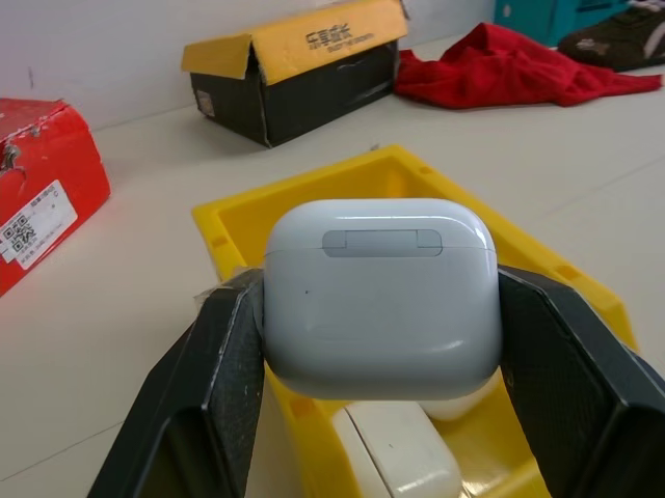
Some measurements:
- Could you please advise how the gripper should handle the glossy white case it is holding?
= Please keep a gentle but steady grip on its sides, as its smooth, rounded surface could slip or get scratched.
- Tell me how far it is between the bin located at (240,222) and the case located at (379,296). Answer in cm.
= 16.1
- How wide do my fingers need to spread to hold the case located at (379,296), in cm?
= 5.0
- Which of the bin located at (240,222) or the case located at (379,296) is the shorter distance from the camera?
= case
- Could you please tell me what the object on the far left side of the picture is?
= It is a red box with a white label that has a printed code on it.
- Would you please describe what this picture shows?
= A gripper with black fingers holds a glossy white earbud-style case above a yellow bin containing white items, with boxes, a red cloth and a shoe around it on a pale surface.
